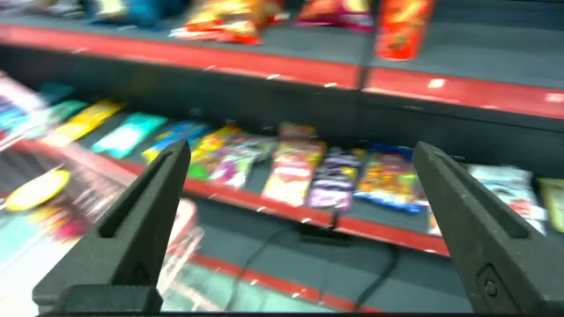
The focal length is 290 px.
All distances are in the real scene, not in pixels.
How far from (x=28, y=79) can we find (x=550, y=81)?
174.9cm

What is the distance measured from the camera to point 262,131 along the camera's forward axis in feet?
3.443

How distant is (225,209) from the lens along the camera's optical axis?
1254mm

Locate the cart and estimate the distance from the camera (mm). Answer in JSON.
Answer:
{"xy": [53, 202], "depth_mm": 478}

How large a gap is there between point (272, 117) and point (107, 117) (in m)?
0.635

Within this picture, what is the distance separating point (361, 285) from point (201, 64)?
3.000ft

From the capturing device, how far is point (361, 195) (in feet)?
2.522

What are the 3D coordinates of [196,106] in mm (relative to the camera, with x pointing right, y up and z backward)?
(-310, 212, -1071)

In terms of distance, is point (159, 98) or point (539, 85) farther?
point (159, 98)

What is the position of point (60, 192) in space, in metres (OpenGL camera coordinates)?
(-0.367, -0.049, -0.478)

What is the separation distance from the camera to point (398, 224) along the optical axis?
0.725 metres

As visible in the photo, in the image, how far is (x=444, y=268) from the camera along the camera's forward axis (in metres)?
1.071

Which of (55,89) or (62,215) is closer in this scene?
(62,215)

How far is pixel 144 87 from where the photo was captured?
3.583 feet

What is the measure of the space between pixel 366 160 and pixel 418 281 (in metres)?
0.538

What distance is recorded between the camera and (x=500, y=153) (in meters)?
0.836

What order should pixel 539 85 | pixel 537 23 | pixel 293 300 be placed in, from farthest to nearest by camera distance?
1. pixel 293 300
2. pixel 537 23
3. pixel 539 85

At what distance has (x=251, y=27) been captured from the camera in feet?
1.780
